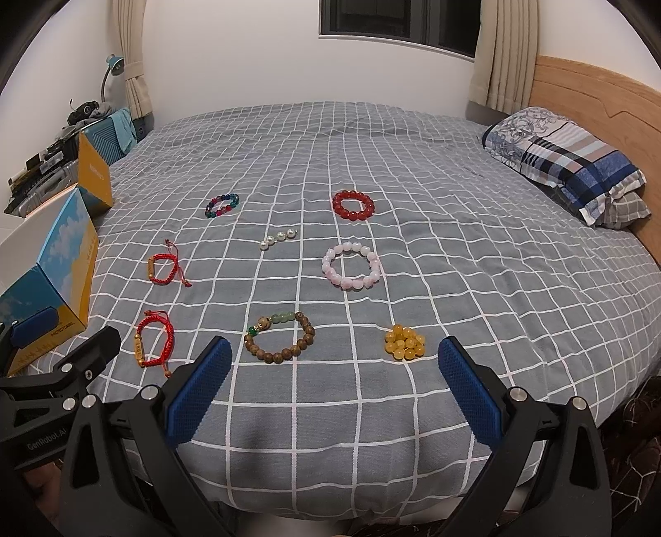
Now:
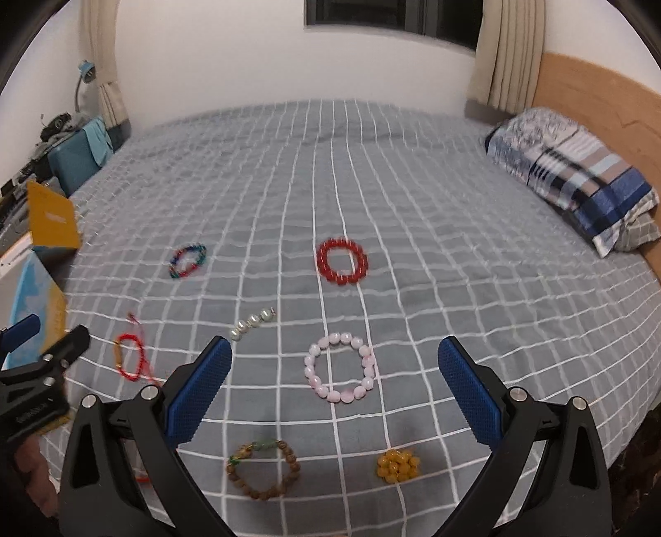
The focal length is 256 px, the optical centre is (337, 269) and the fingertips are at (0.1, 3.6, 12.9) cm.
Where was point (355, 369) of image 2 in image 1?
[364, 269]
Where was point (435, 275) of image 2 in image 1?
[430, 216]
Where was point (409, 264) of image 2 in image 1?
[408, 209]
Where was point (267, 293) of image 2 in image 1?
[292, 222]
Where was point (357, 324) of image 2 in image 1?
[365, 241]
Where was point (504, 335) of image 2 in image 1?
[492, 262]
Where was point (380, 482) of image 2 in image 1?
[388, 357]
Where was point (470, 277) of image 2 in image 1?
[459, 219]
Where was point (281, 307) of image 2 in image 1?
[303, 230]
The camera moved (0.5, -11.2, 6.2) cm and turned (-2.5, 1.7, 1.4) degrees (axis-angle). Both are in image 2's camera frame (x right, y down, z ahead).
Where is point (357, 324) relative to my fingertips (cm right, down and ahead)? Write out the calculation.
In image 1: (365, 241)
Lens distortion: small
Corrected for the turn = (365, 241) rotated by (2.5, -1.7, -1.4) degrees = (357, 229)
Disparity in y = 229 - 324 = -95 px
Pixels from centre = 229 - 269 = -40 px
Depth = (focal length * move down - pixels from centre * move ahead) / disparity = (256 * (-11.2) - (-40) * 6.2) / (-95) = (-2867.2 - (-248)) / (-95) = -2619.2 / (-95) = 27.6 cm
Right of the camera ~ 2.1 cm
Down from the camera ~ 6.1 cm
Offset = (right, down, depth) - fingertips = (2.1, 6.1, 27.6) - (0.1, 3.6, 12.9) = (2.0, 2.5, 14.7) cm
Would the fingertips close on that exact spot? no
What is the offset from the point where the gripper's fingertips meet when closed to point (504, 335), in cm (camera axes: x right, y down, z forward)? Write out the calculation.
In image 1: (492, 262)
Lens distortion: too large to triangulate
Depth ~ 25.8 cm
Right of the camera ~ 20.5 cm
Down from the camera ~ 8.1 cm
Offset = (right, down, depth) - fingertips = (20.5, 8.1, 25.8) - (0.1, 3.6, 12.9) = (20.4, 4.5, 12.9) cm
Would the fingertips close on that exact spot? no
